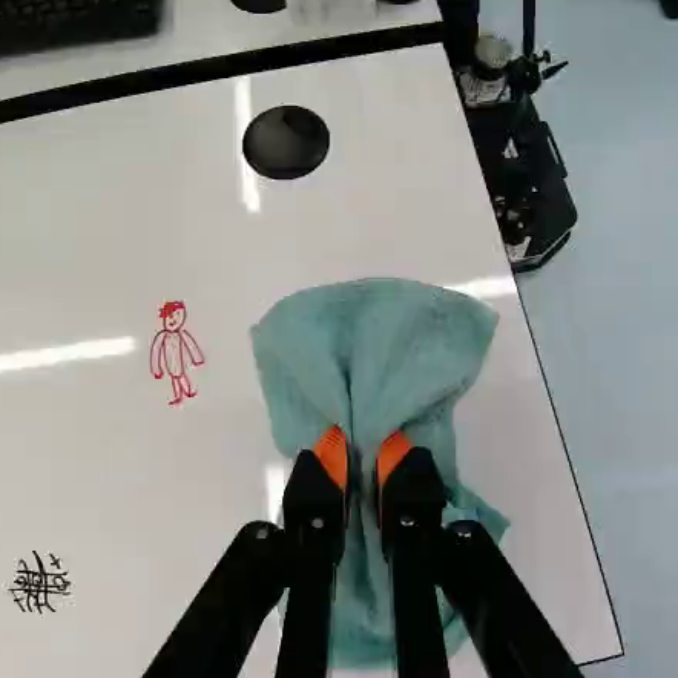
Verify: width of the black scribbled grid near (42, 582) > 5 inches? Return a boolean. false
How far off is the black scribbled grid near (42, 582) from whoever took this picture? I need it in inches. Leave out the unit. 11.2
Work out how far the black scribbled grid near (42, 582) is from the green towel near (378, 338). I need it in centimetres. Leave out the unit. 33.8
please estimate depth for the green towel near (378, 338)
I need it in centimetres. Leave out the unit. 18.0
